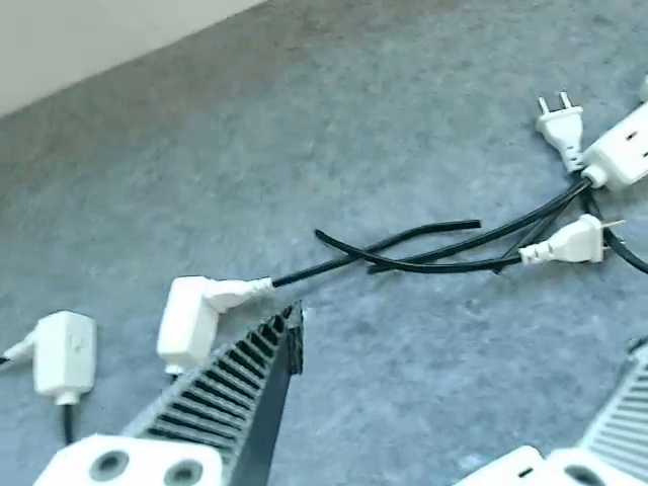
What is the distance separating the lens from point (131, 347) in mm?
297

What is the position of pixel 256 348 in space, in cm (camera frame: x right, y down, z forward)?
(-1.6, 2.5, 10.9)

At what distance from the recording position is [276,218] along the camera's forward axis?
30.7 centimetres

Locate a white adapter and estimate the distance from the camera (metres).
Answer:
[186, 323], 0.259 metres

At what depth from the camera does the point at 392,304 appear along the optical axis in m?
0.26

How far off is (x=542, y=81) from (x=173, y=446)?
0.30m

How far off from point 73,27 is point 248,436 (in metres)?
0.42

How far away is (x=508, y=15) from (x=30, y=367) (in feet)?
1.34

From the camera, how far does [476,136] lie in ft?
0.95

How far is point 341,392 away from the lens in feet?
0.81

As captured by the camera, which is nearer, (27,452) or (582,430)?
(582,430)

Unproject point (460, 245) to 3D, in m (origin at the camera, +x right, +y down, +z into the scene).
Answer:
(0.077, 0.001, 0.259)

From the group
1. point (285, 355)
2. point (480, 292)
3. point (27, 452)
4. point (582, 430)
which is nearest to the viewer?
point (285, 355)

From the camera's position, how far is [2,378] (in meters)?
0.32

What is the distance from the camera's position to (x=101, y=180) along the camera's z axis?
1.208ft

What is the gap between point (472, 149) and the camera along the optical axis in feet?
0.94

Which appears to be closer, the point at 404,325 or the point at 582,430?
the point at 582,430

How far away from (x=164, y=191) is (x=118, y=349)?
11.8 cm
